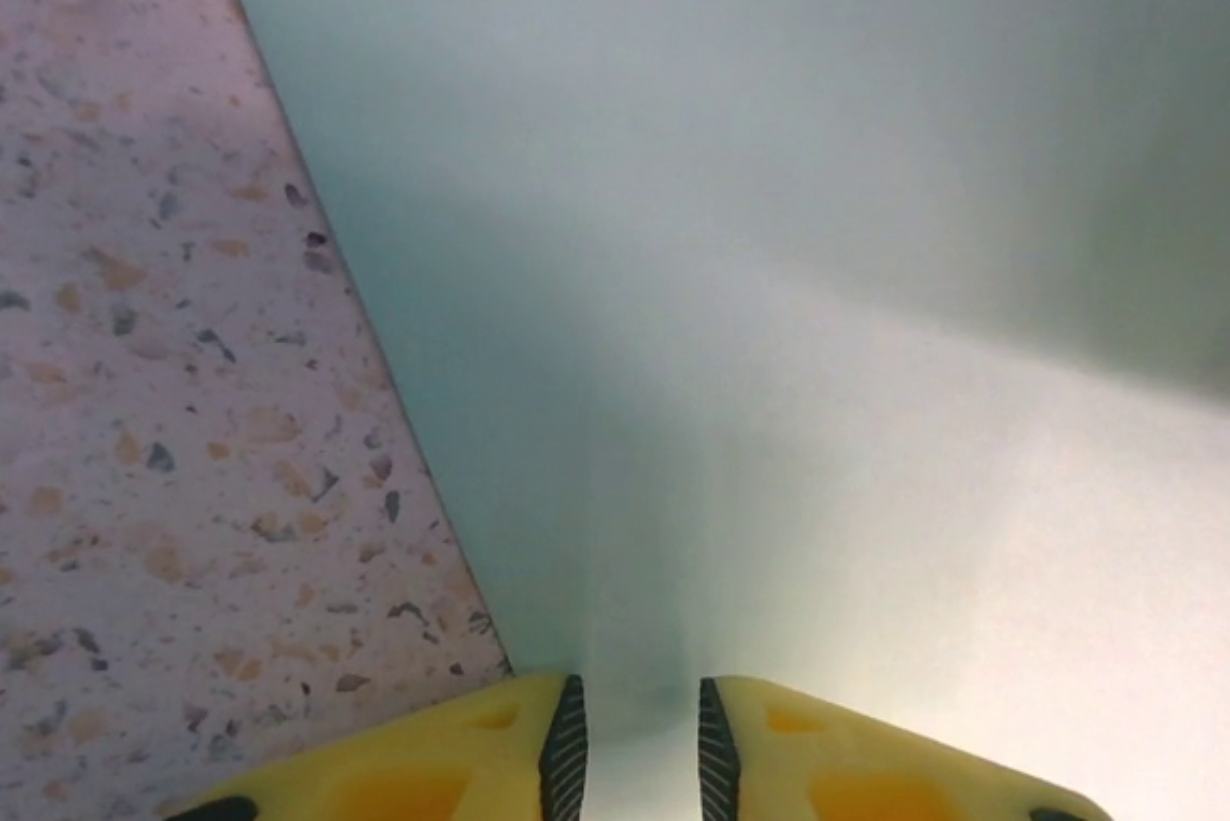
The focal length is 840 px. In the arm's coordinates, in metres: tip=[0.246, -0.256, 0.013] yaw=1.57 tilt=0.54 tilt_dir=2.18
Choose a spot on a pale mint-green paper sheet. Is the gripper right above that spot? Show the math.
Pale mint-green paper sheet: pixel (770, 218)
Spot straight below the gripper: (627, 699)
Error right in the picture ≈ 0.016 m
Error up in the picture ≈ 0.054 m
Picture right, in the arm's axes = (cos(yaw), sin(yaw)) = (cos(1.57), sin(1.57)) = (0.001, 1.000)
Picture up, in the arm's axes = (-sin(yaw), cos(yaw)) = (-1.000, 0.001)
Move = error right · picture right + error up · picture up = 0.016 · (0.001, 1.000) + 0.054 · (-1.000, 0.001) = (-0.054, 0.016) m
New position = tip + move = (0.246, -0.256) + (-0.054, 0.016) = (0.192, -0.240) m
Distance to move = √((-0.054)² + 0.016²) = 0.056 m
Lined up (within 0.02 m)? 0.056 ≥ 0.02, so no
